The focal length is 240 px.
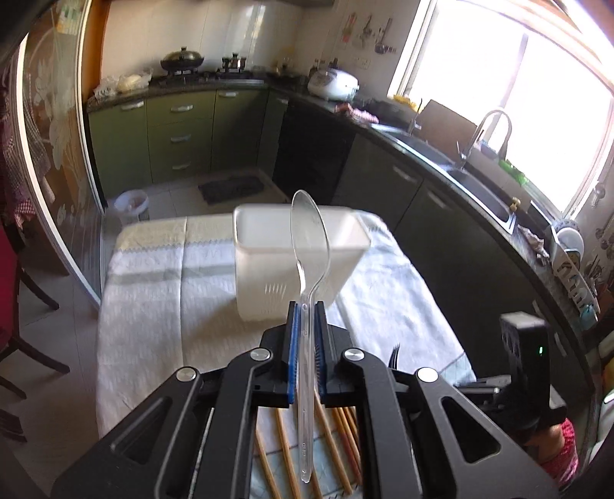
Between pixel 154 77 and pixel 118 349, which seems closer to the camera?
pixel 118 349

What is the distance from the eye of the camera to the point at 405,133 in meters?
1.150

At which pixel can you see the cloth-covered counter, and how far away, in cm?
(154,307), 29.0 cm

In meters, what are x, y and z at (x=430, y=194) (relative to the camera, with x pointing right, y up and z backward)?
(0.481, 0.219, -0.795)

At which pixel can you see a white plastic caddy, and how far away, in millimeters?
(269, 269), 231 millimeters

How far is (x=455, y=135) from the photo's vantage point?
1005 mm

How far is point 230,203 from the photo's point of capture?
1595 millimetres

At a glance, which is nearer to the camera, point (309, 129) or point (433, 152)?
point (433, 152)

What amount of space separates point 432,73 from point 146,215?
205.7cm

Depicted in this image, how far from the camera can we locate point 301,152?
135.1cm

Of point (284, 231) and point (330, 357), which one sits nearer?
point (330, 357)

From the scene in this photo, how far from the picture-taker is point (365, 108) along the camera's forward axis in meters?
1.236

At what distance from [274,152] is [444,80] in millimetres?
1310

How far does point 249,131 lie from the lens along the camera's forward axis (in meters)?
1.587

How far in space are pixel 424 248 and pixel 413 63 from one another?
132.1cm

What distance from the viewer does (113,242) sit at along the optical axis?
110.0 cm

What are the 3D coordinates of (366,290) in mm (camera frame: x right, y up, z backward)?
(110, -69, -409)

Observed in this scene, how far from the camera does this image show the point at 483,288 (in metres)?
0.696

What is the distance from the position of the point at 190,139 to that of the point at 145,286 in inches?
56.85

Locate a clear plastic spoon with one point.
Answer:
(309,238)
